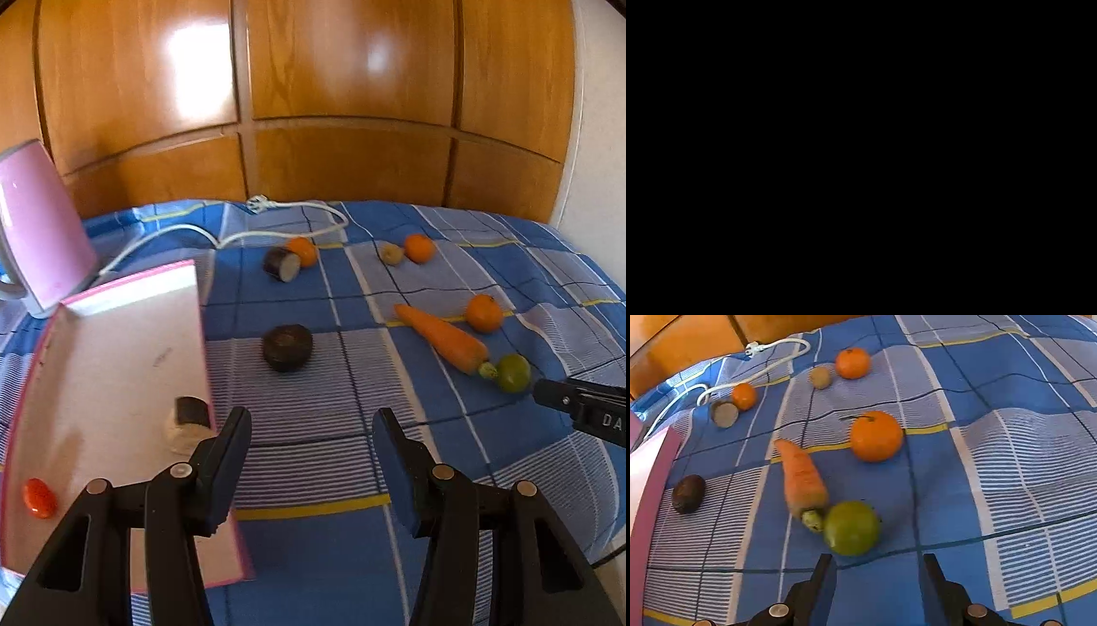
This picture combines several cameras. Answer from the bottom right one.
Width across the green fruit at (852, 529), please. 3.3 centimetres
